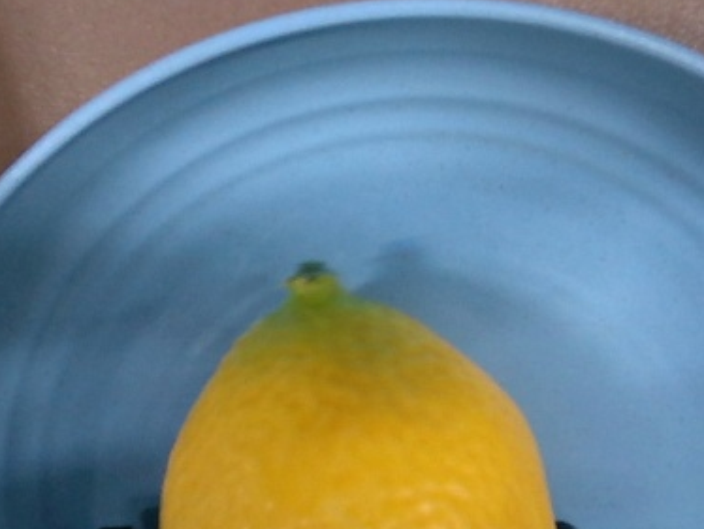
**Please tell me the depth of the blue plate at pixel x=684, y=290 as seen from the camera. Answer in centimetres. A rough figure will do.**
~12 cm

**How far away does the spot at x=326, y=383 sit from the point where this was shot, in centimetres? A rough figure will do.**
~10 cm

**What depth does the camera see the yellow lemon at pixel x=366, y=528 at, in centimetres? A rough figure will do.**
~9 cm

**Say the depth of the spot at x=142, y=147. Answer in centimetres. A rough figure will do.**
~12 cm

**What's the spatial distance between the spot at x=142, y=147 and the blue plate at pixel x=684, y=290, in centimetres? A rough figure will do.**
~9 cm

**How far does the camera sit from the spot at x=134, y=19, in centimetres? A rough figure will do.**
~14 cm

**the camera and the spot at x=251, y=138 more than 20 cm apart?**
nope

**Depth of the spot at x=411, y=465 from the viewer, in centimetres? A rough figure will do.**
~9 cm

